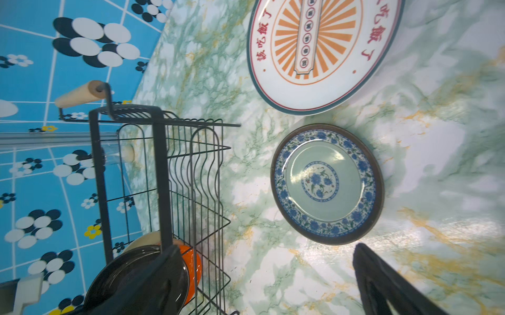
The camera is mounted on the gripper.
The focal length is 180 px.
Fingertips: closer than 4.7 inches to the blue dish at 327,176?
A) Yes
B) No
B)
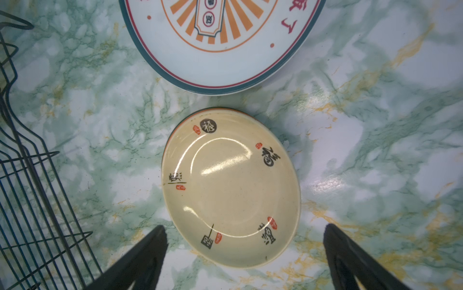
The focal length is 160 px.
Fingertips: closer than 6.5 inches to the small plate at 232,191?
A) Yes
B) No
A)
